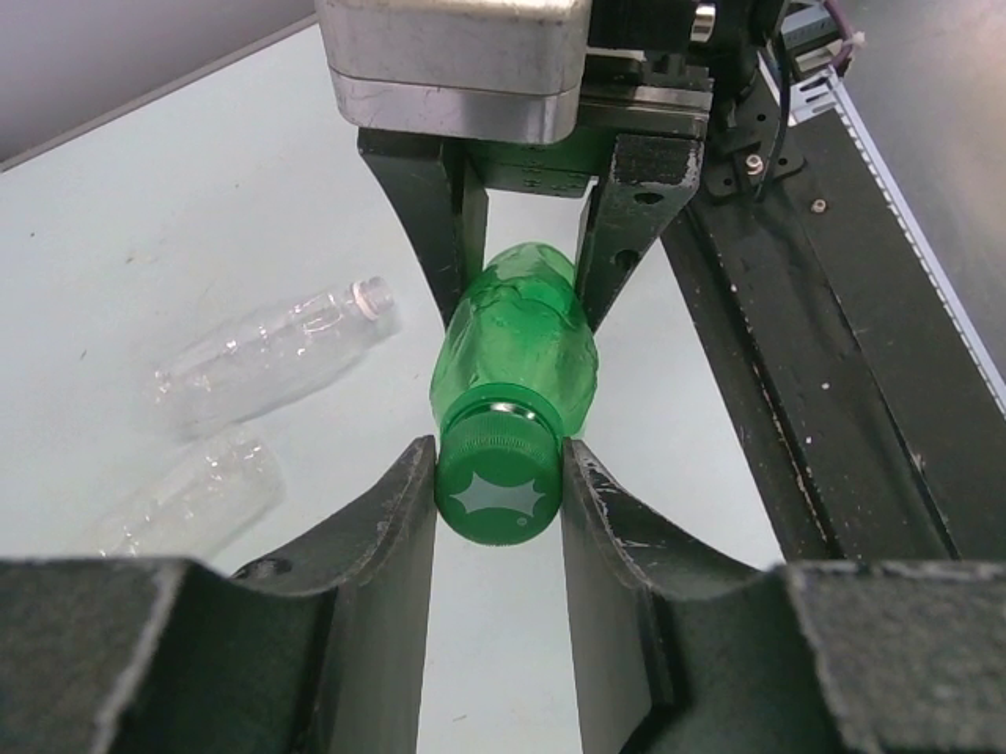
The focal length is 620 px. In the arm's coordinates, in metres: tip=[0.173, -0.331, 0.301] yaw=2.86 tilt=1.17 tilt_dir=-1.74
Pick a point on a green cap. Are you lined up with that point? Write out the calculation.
Green cap: pixel (500, 462)
Going straight down, the gripper lands at: (500, 454)
Gap right in the picture ~ 0.002 m
Gap up in the picture ~ -0.004 m
Picture right, in the arm's axes = (cos(yaw), sin(yaw)) = (cos(2.86), sin(2.86)) = (-0.961, 0.278)
Picture up, in the arm's axes = (-sin(yaw), cos(yaw)) = (-0.278, -0.961)
Move = gap right * picture right + gap up * picture up = 0.002 * (-0.961, 0.278) + (-0.004) * (-0.278, -0.961) = (-0.001, 0.004) m
New position = tip + move = (0.173, -0.331) + (-0.001, 0.004) = (0.172, -0.327) m
Distance to move = sqrt((-0.001)**2 + 0.004**2) = 0.004 m
Lined up (within 0.02 m)? 0.004 < 0.02, so yes
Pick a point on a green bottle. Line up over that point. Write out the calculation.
Green bottle: pixel (514, 376)
Going straight down, the gripper lands at: (500, 454)
Gap right in the picture ~ 0.002 m
Gap up in the picture ~ 0.022 m
Picture right, in the arm's axes = (cos(yaw), sin(yaw)) = (cos(2.86), sin(2.86)) = (-0.961, 0.278)
Picture up, in the arm's axes = (-sin(yaw), cos(yaw)) = (-0.278, -0.961)
Move = gap right * picture right + gap up * picture up = 0.002 * (-0.961, 0.278) + 0.022 * (-0.278, -0.961) = (-0.008, -0.021) m
New position = tip + move = (0.173, -0.331) + (-0.008, -0.021) = (0.165, -0.352) m
Distance to move = sqrt((-0.008)**2 + (-0.021)**2) = 0.022 m
Lined up before the move (within 0.02 m)? 0.022 >= 0.02, so no
